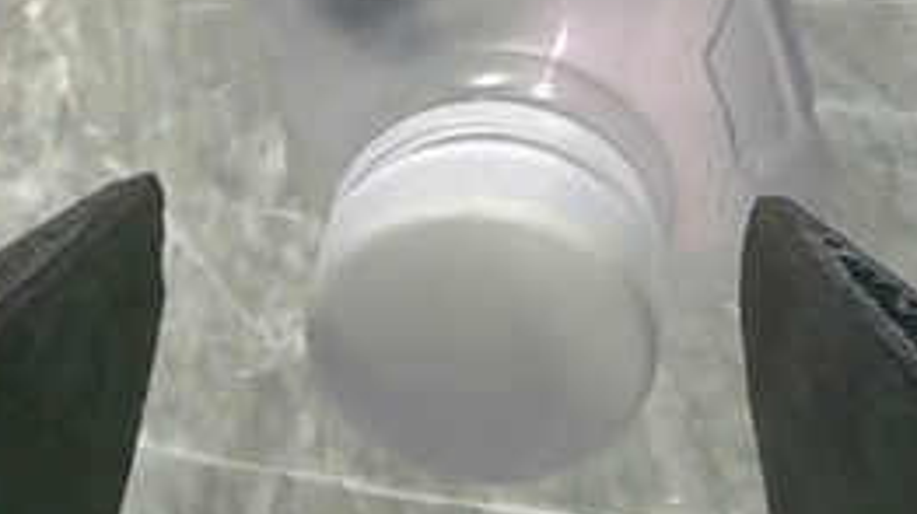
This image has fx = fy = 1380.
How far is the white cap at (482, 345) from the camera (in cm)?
15.7
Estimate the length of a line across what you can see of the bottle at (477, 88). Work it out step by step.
True span ≈ 7.1 cm
Edges: (290, 136), (785, 12)
Span in the image = √((785 − 290)² + (136 − 12)²) = 510 px
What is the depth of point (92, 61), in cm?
46.3
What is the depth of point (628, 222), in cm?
14.7
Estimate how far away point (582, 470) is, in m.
0.361
